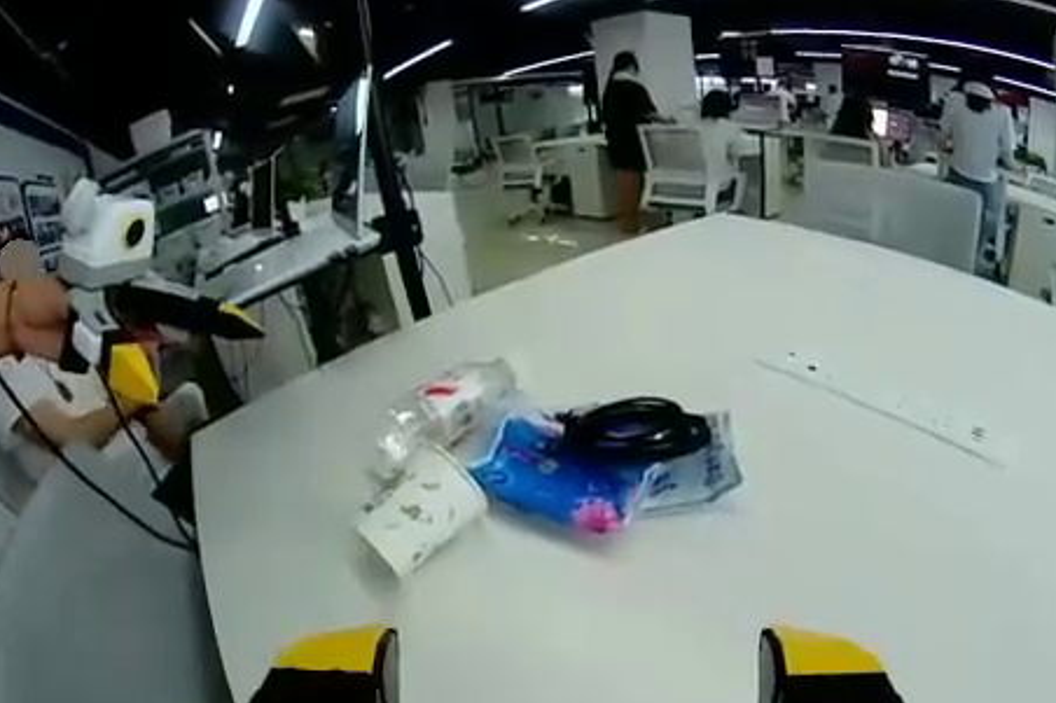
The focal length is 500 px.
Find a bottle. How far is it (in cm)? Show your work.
Location: (440, 409)
Opposite edges: (425, 383), (456, 440)
Apparent size = √((456 - 425)² + (440 - 383)²) = 65 px
Physical size ≈ 5.8 cm
Distance = focal length · physical size / apparent size = 500 · 5.8 / 65 = 44.6 cm
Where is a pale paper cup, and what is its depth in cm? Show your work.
Location: (435, 498)
Opposite edges: (394, 482), (447, 541)
Apparent size = √((447 - 394)² + (541 - 482)²) = 79 px
Physical size ≈ 5.4 cm
Distance = focal length · physical size / apparent size = 500 · 5.4 / 79 = 34.2 cm
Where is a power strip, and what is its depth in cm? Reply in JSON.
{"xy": [949, 428], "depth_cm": 37.3}
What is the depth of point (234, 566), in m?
0.338
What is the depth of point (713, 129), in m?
2.513
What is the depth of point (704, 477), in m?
0.355
